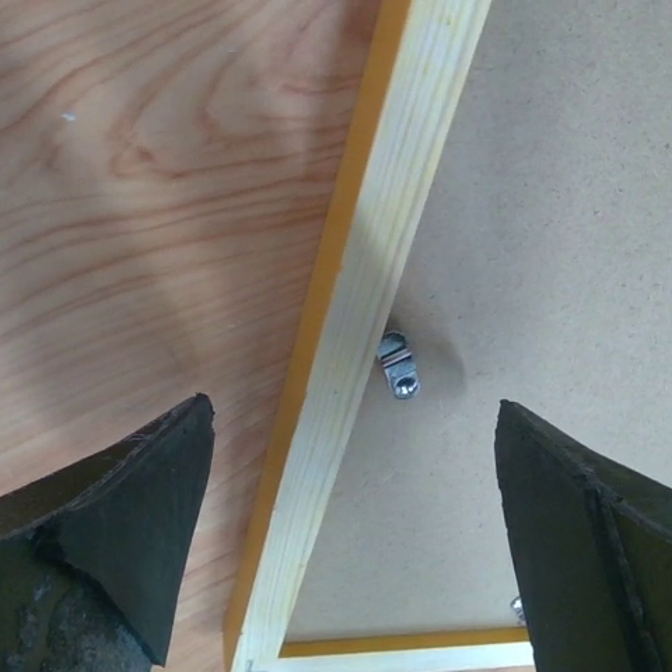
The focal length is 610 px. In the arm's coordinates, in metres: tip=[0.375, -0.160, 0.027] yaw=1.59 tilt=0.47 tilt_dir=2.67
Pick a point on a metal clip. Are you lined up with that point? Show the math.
Metal clip: pixel (396, 363)
Going straight down, the gripper lands at: (351, 412)
Offset right in the image ≈ 0.013 m
Offset up in the image ≈ 0.010 m
Image right, in the arm's axes = (cos(yaw), sin(yaw)) = (cos(1.59), sin(1.59)) = (-0.019, 1.000)
Image up, in the arm's axes = (-sin(yaw), cos(yaw)) = (-1.000, -0.019)
Move = offset right × image right + offset up × image up = 0.013 × (-0.019, 1.000) + 0.010 × (-1.000, -0.019) = (-0.010, 0.013) m
New position = tip + move = (0.375, -0.160) + (-0.010, 0.013) = (0.365, -0.147) m
Length of the move = √((-0.010)² + 0.013²) = 0.016 m
Lined up (within 0.02 m)? 0.016 < 0.02, so yes
